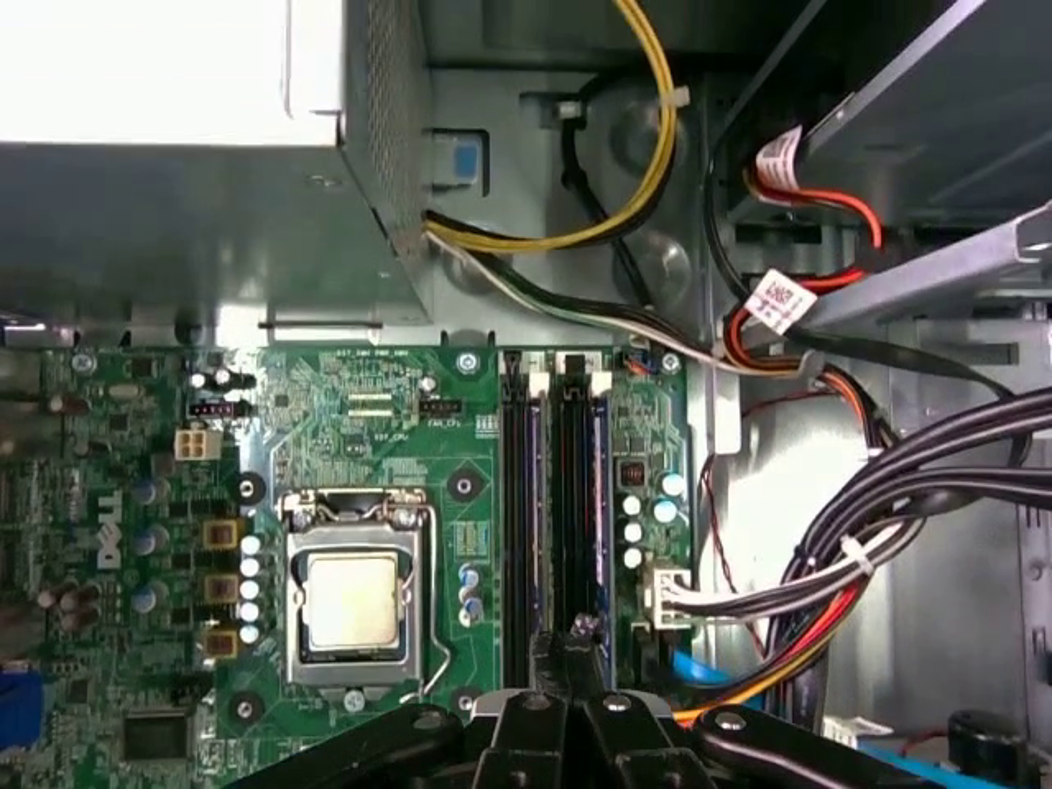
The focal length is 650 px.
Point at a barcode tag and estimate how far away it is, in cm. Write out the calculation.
Location: (779, 303)
Opposite edges: (758, 286), (799, 316)
Size in pixels = √((799 - 758)² + (316 - 286)²) = 51 px
Physical size ≈ 1.3 cm
Distance from the camera = focal length × physical size / size in pixels = 650 × 1.3 / 51 = 16.6 cm
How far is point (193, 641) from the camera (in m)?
0.221
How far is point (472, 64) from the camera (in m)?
0.247
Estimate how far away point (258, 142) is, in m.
0.090
